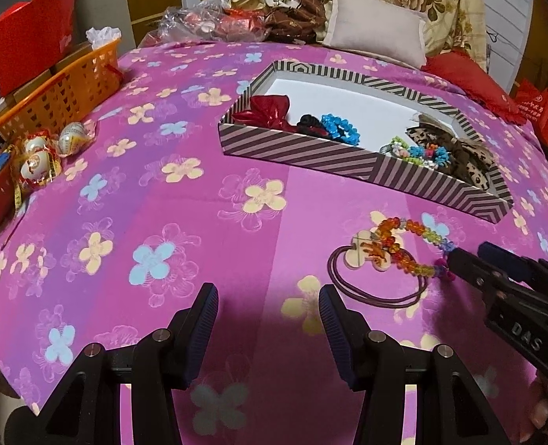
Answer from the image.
[request] From this vantage point, how far off is the point at (372, 244)?
[reply] 6.8 inches, roughly.
[request] I'm wondering how far the point at (318, 212) is from the point at (449, 129).
[reply] ~9.1 inches
[request] how far the point at (366, 96) from the point at (258, 94)
[reply] I get 7.0 inches.
